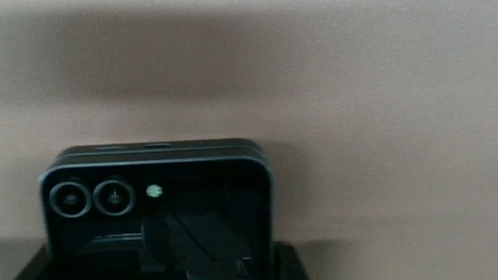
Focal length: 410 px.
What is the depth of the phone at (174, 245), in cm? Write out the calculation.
Real size ≈ 7.1 cm
Opposite edges: (47, 247), (270, 245)
Size in pixels = √((270 − 47)² + (247 − 245)²) = 223 px
Depth = focal length × real size / size in pixels = 410 × 7.1 / 223 = 13.1 cm
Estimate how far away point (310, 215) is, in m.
0.144
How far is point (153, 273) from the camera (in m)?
0.133
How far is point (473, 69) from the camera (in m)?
0.131
